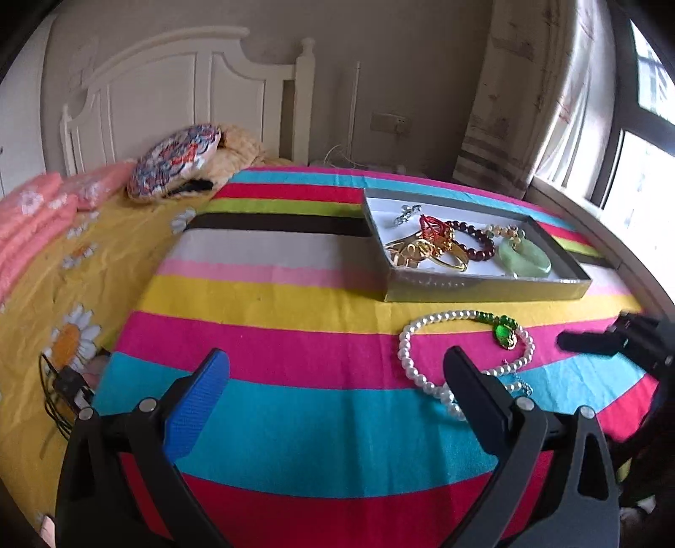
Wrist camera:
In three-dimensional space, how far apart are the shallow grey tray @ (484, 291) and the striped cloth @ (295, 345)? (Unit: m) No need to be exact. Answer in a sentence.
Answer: Measured in 3D, the distance from the shallow grey tray @ (484, 291) to the striped cloth @ (295, 345) is 0.16 m.
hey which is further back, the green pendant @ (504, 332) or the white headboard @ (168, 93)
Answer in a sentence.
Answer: Measured from the camera, the farther of the green pendant @ (504, 332) and the white headboard @ (168, 93) is the white headboard.
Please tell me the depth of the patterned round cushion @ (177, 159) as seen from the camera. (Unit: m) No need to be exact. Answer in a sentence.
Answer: From the viewpoint of this photo, the patterned round cushion @ (177, 159) is 0.61 m away.
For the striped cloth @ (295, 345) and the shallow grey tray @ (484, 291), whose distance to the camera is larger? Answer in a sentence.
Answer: Depth comparison of the striped cloth @ (295, 345) and the shallow grey tray @ (484, 291): the farther is the shallow grey tray.
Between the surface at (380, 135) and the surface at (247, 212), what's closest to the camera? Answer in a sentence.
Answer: Checking the surface at (380, 135) against the surface at (247, 212), the one with less depth is the surface at (247, 212).
